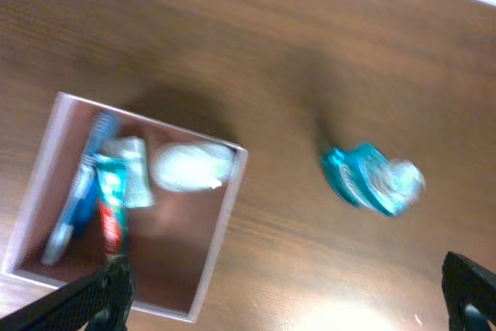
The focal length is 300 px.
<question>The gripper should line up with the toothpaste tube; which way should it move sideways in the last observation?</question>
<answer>left</answer>
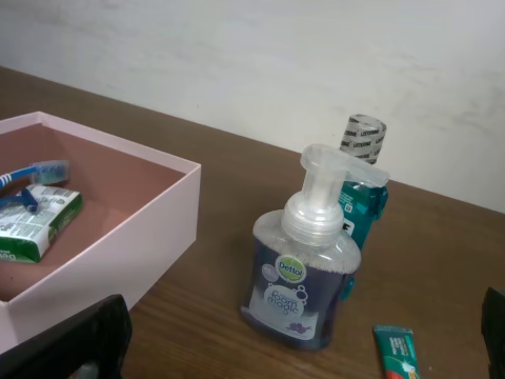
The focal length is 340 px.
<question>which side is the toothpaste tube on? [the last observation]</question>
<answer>right</answer>
